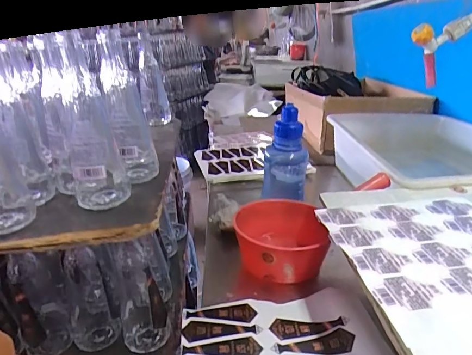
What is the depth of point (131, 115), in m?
0.466
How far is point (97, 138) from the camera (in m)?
0.409
